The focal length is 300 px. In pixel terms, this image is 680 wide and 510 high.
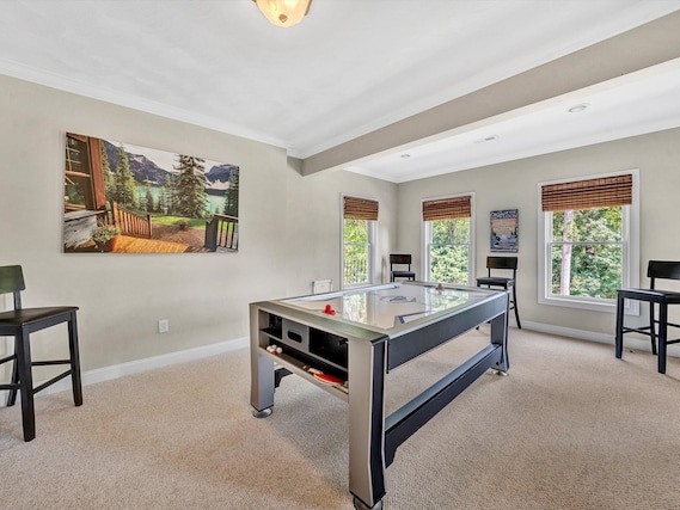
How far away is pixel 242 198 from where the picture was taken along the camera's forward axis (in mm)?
3229

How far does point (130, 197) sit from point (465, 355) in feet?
11.5

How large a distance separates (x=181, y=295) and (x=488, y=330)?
12.3 ft

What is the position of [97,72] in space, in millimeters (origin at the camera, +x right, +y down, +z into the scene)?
(-1779, -1338, 2120)

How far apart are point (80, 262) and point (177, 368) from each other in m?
1.20

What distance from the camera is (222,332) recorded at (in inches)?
124

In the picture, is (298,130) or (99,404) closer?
(99,404)

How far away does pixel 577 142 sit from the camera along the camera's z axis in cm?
377

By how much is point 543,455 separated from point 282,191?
10.6 ft

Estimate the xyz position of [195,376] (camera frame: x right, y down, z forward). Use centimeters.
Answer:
(-125, 104, 254)

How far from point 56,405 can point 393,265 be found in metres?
4.69

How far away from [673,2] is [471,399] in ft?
8.33

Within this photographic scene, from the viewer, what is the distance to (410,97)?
2.61 meters

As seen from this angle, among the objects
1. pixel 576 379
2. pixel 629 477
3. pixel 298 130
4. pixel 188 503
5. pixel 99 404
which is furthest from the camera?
pixel 298 130

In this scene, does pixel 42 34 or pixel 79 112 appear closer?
pixel 42 34

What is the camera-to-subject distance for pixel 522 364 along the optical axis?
296cm

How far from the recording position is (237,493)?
53.6 inches

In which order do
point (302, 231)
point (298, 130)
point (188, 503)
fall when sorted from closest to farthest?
point (188, 503) < point (298, 130) < point (302, 231)

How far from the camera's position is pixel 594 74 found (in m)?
1.90

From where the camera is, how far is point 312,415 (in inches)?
79.5

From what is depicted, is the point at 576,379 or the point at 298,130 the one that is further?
the point at 298,130

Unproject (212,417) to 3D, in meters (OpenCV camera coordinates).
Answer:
(-0.85, 1.07, 1.95)

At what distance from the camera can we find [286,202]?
12.3 ft
